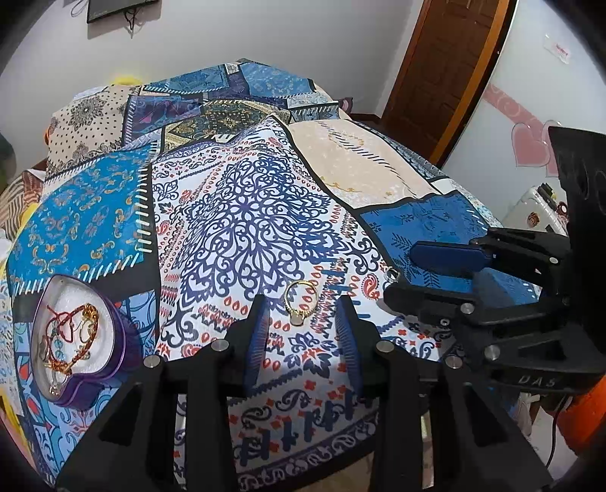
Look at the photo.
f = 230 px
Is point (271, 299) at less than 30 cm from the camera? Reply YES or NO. YES
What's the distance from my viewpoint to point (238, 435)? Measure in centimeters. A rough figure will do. Somewhere near 7 cm.
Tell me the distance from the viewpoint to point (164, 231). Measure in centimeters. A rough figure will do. That's 18 cm.
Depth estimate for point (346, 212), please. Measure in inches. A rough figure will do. 7 in, roughly.
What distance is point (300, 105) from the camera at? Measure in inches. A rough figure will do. I'd estimate 19 in.
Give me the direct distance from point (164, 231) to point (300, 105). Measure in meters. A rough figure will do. Roughly 0.46 m.
